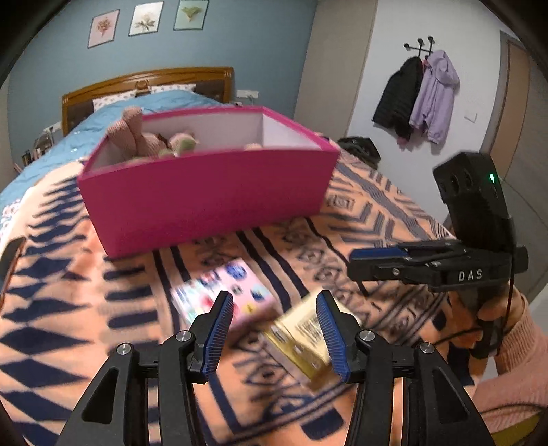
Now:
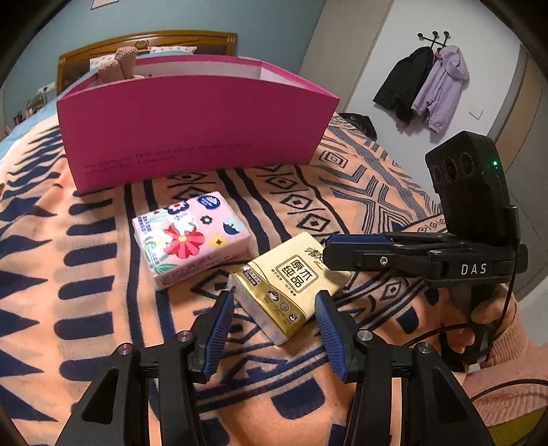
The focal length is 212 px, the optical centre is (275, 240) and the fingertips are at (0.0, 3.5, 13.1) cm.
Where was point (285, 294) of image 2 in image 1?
[307, 347]
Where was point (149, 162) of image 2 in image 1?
[173, 230]
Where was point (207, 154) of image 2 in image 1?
[225, 218]
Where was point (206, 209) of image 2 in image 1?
[235, 280]
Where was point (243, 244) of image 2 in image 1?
[269, 307]
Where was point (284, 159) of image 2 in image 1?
[296, 212]
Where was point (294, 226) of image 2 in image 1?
[311, 280]
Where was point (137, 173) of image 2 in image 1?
[162, 239]
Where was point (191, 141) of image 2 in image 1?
[210, 209]
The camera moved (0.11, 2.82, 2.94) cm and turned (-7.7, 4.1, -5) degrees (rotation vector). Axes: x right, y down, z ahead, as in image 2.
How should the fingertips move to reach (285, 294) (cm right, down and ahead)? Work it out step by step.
In image 1: (307, 347)
Lens distortion: too large to triangulate
Depth: about 12.4 cm
Right of the camera = (x - centre x) * depth / focal length = (285 - 275) * 12.4 / 212 = 0.6 cm
Down from the camera = (y - centre y) * depth / focal length = (294 - 240) * 12.4 / 212 = 3.2 cm
From the fingertips = (right, down, depth) - fingertips = (0.6, 3.2, 12.4) - (0.0, 3.5, 13.1) = (0.6, -0.3, -0.7) cm
If I closed now, would that point be between the fingertips? yes
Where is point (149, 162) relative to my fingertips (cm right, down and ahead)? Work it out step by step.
In image 1: (173, 230)
Lens distortion: too large to triangulate
Depth: about 16.7 cm
Right of the camera: about -12.1 cm
Down from the camera: about -7.5 cm
From the fingertips = (right, down, depth) - fingertips = (-12.1, -7.5, 16.7) - (0.0, 3.5, 13.1) = (-12.1, -11.0, 3.6) cm
If I closed now, would that point be between the fingertips? no
